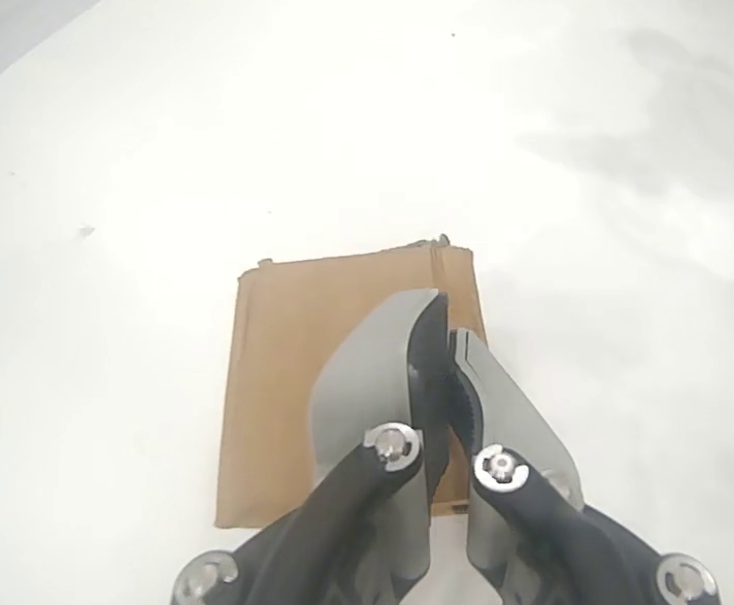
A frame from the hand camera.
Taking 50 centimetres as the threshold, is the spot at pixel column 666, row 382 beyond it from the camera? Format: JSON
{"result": false}
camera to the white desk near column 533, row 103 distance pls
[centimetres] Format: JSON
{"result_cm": 29.5}
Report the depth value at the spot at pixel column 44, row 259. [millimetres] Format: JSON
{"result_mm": 317}
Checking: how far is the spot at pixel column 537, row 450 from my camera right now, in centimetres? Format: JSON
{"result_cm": 9.2}
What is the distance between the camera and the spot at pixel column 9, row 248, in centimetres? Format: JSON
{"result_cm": 32.7}
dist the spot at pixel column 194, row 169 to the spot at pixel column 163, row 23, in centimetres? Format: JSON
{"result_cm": 15.2}
